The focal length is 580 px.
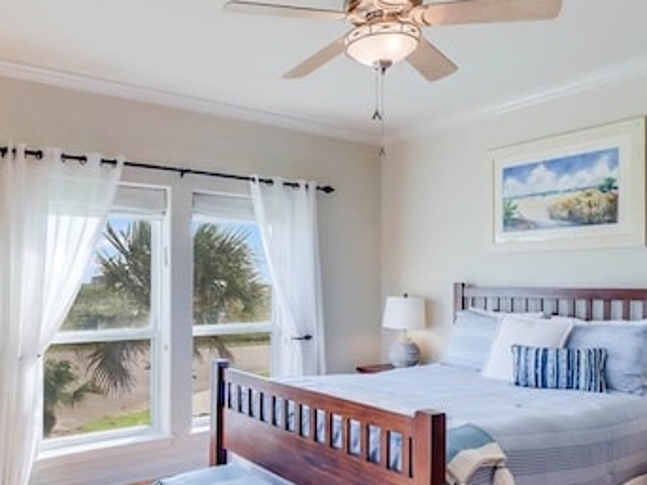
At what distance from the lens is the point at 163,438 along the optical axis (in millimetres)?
3747

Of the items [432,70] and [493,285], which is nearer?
[432,70]

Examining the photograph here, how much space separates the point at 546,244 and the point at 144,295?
2.72 meters

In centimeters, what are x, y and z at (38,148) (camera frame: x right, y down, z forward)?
(-172, -56, 337)

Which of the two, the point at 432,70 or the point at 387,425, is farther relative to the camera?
the point at 432,70

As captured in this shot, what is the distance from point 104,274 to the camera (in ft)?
12.1

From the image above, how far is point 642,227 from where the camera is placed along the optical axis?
3540mm

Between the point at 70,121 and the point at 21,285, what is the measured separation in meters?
1.07

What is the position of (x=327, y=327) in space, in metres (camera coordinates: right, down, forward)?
(0.02, 0.70, 4.69)

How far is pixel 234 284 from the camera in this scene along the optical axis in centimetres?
429

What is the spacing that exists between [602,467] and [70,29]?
3.25 meters

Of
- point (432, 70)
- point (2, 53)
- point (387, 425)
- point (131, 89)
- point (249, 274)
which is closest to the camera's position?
point (387, 425)

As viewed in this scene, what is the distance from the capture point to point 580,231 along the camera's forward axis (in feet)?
12.5

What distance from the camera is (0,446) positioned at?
10.0 ft

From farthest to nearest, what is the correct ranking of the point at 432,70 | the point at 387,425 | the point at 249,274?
the point at 249,274 → the point at 432,70 → the point at 387,425

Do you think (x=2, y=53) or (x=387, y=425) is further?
(x=2, y=53)

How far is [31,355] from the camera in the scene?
316 cm

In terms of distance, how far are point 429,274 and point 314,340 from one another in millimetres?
1081

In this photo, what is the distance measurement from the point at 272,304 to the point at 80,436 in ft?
5.55

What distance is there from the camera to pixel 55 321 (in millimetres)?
3273

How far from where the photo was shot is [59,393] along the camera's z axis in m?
3.47

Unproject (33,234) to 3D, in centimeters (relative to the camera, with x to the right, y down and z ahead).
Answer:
(-170, -4, 324)

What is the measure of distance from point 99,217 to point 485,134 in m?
2.78
